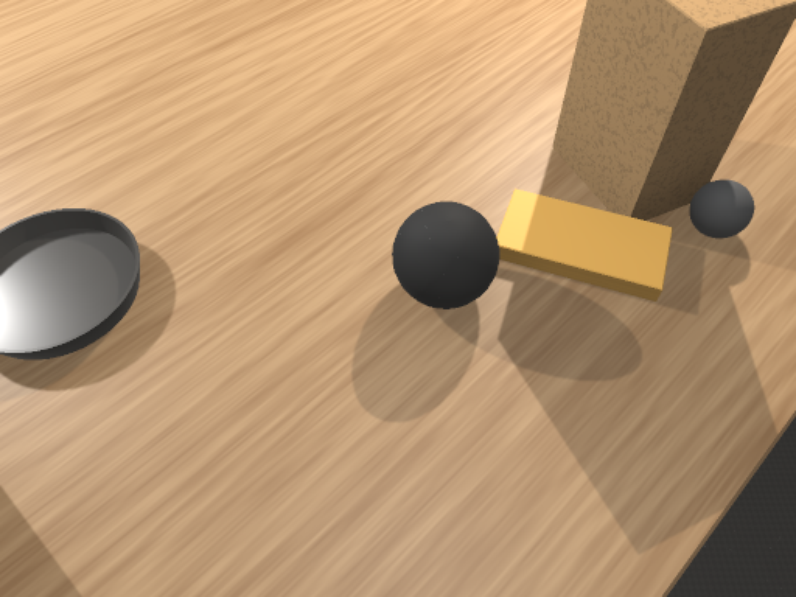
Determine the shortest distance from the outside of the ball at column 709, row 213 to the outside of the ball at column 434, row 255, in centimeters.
14.4 cm
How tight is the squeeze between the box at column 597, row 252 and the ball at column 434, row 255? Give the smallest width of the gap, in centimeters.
1.4 cm
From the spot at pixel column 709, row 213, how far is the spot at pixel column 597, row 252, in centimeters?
7.9 cm
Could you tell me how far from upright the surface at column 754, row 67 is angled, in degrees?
0 deg
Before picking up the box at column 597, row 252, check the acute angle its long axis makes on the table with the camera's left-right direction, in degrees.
20 deg
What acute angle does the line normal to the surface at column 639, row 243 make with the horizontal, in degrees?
90 deg
